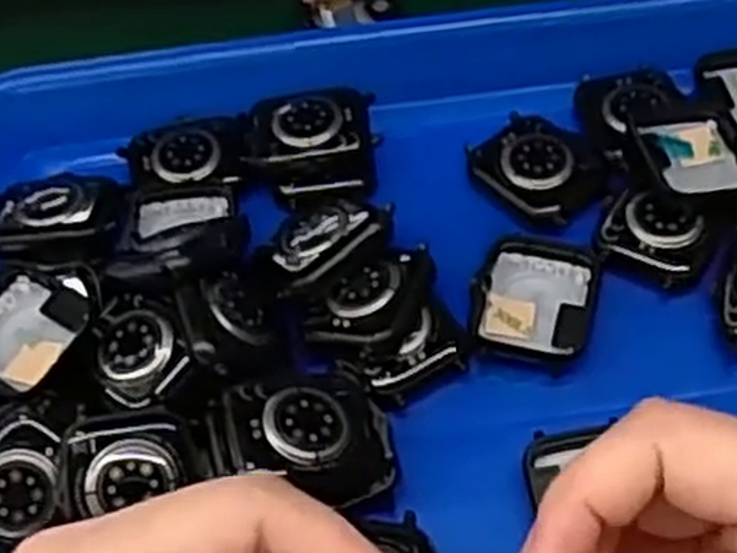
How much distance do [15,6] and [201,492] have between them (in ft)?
5.665

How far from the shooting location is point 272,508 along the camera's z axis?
19.8 centimetres

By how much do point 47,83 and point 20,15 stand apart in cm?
150.8

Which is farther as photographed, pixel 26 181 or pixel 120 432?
pixel 26 181

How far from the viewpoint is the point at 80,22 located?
1.829m

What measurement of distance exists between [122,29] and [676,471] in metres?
1.811

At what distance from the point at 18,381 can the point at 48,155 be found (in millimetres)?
111

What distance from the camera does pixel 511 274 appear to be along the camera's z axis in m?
0.340

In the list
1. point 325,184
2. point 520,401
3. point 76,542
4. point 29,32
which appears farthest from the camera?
point 29,32

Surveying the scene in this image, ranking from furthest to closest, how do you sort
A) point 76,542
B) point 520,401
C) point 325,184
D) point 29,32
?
point 29,32 → point 325,184 → point 520,401 → point 76,542

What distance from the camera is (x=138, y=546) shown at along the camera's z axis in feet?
0.622

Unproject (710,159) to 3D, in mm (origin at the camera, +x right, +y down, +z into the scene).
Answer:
(115, -39, 355)

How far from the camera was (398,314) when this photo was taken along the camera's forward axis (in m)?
0.319

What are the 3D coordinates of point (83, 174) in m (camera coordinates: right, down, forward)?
(-0.101, -0.036, 0.371)

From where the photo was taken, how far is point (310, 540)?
0.199m

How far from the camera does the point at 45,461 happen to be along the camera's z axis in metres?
0.291

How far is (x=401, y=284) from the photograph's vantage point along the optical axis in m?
0.323

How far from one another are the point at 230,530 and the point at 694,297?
0.191 metres

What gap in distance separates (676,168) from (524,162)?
0.050 meters

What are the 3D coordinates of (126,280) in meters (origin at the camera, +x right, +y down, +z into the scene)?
(-0.073, 0.001, 0.318)

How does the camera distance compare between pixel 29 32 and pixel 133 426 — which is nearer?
pixel 133 426

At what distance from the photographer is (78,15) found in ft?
5.989
